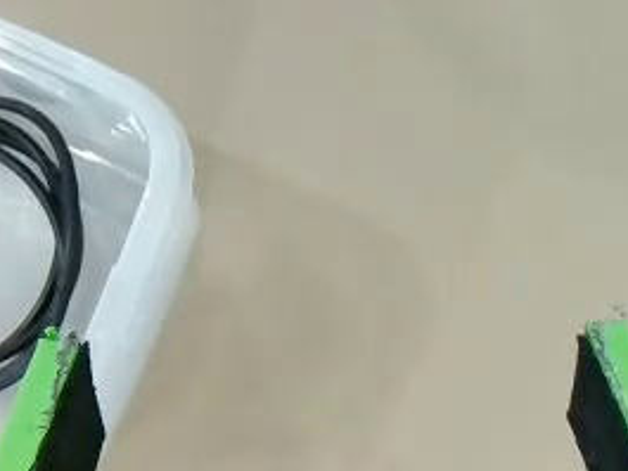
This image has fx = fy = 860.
quick q: the spot at (314, 436) under 20 centimetres from the cam? Yes or no?
No.
Find the distance between the spot at (432, 330) and the camera. (Unit: cm) Reply in plain English.
It's roughly 38.7 centimetres from the lens.
Tell me how far into the scene the spot at (304, 157) sits, measured from the camera. (Unit: cm) Reply in plain English.
Its depth is about 40.6 centimetres.
